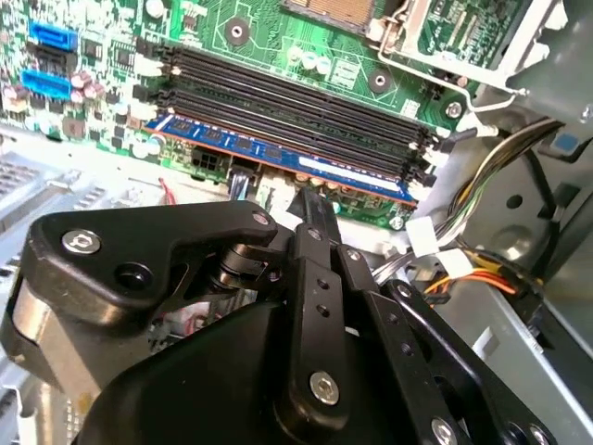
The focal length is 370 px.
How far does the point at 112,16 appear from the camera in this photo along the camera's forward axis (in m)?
0.173

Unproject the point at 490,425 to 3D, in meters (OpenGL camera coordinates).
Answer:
(0.042, -0.044, -0.078)

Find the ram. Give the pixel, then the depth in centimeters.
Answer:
[279, 156], 18.1 centimeters

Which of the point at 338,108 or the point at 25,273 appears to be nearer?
the point at 25,273

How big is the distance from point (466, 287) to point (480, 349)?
0.128 ft

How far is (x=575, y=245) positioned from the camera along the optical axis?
23.6 centimetres

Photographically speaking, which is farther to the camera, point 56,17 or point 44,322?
point 56,17

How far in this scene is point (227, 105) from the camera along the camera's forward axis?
19.0 cm

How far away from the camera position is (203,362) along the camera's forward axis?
2.54 inches

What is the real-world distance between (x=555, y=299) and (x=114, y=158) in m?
0.297

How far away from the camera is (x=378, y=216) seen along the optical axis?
0.752 ft

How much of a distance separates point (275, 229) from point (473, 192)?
14.8cm

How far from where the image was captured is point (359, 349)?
0.287 ft

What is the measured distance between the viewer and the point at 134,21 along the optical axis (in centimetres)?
17.4

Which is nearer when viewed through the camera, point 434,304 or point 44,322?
point 44,322

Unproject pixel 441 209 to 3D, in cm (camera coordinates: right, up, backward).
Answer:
(9.5, 0.8, -23.7)

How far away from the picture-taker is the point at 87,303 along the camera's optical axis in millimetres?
63
